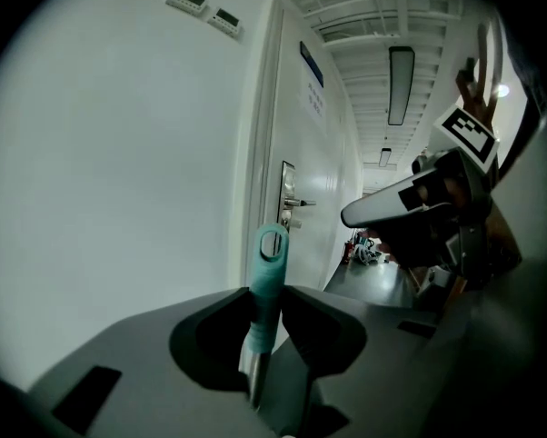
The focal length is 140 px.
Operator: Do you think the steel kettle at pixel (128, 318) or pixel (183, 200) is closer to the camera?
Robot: not in the image
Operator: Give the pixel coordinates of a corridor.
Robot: (375, 268)
